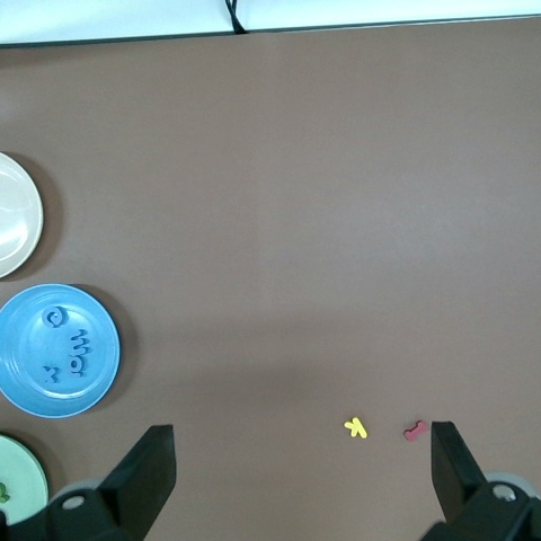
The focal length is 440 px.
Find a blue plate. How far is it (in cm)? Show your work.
Position in the image: (54, 349)
Endpoints: (54, 284), (54, 417)
Size in pixels = 417 - 284 = 133 px
Real size ≈ 19.6 cm
Depth = focal length · real size / size in pixels = 440 · 19.6 / 133 = 64.8 cm
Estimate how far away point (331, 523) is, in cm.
64.5
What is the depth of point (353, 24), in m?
0.633
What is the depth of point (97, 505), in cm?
10.2
